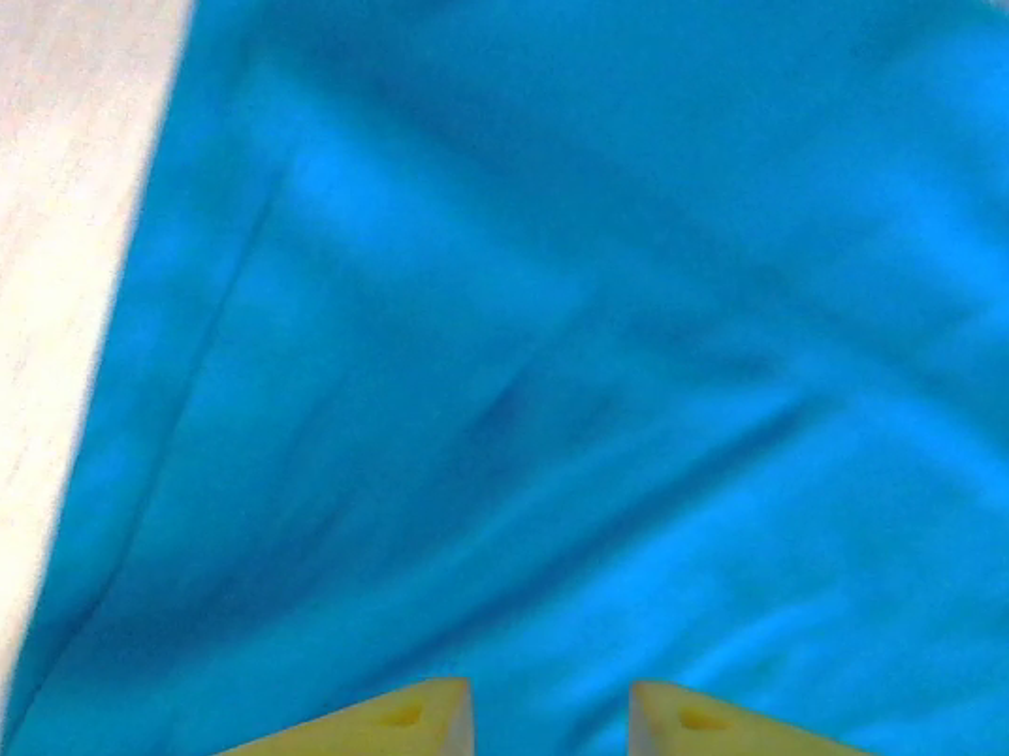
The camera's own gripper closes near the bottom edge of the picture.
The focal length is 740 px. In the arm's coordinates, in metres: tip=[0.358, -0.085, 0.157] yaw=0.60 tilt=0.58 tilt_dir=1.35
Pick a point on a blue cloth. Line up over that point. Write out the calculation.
Blue cloth: pixel (573, 348)
Going straight down, the gripper lands at: (347, 525)
Gap right in the image ≈ 0.075 m
Gap up in the image ≈ 0.054 m
Image right, in the arm's axes = (cos(yaw), sin(yaw)) = (cos(0.60), sin(0.60)) = (0.825, 0.565)
Image up, in the arm's axes = (-sin(yaw), cos(yaw)) = (-0.565, 0.825)
Move = gap right × image right + gap up × image up = 0.075 × (0.825, 0.565) + 0.054 × (-0.565, 0.825) = (0.031, 0.087) m
Target = tip + move = (0.358, -0.085) + (0.031, 0.087) = (0.389, 0.002) m
Distance to move = √(0.031² + 0.087²) = 0.092 m
Lined up already (within 0.02 m)? 0.092 ≥ 0.02, so no
